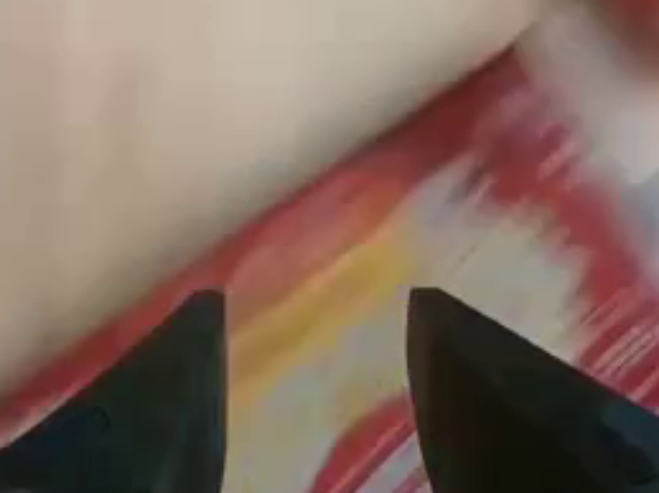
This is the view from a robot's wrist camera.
Give the depth of the point at [176, 21] relative to the camera. Tell me briefly.
Answer: About 17.0 centimetres from the camera.
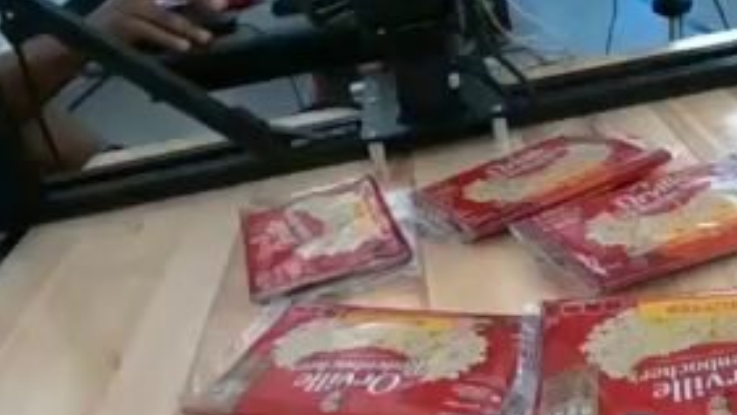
Give the depth of the point at [350, 143] relative to the camera. Tell me briefly.
Answer: About 74.5 centimetres from the camera.
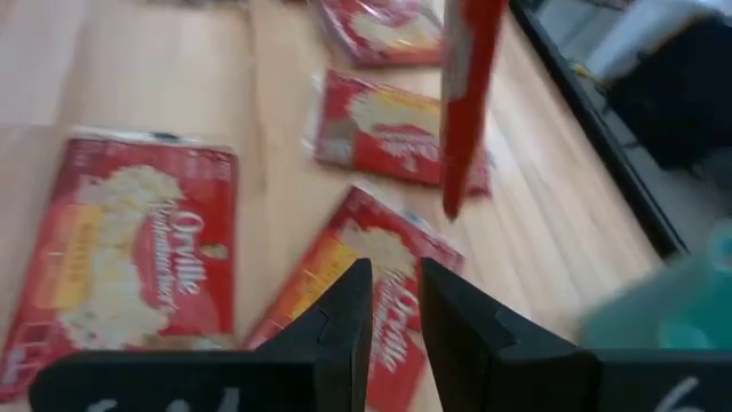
Give the depth of the point at [213, 16] relative to the camera. Tell me briefly.
Answer: About 35.5 centimetres from the camera.
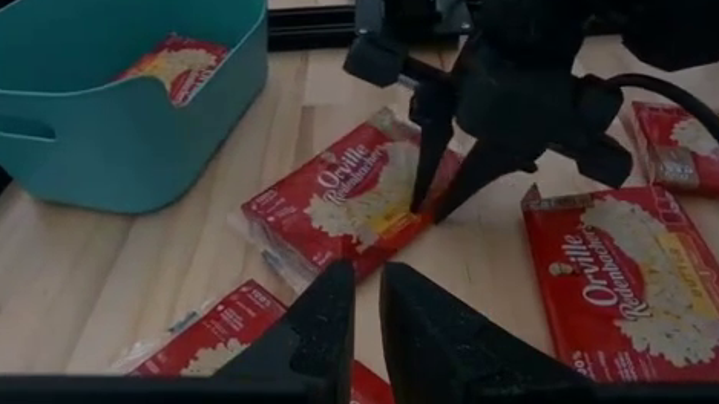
Give the depth of the point at [128, 251] relative to the camera. Tell me briefly.
Answer: About 34.4 centimetres from the camera.
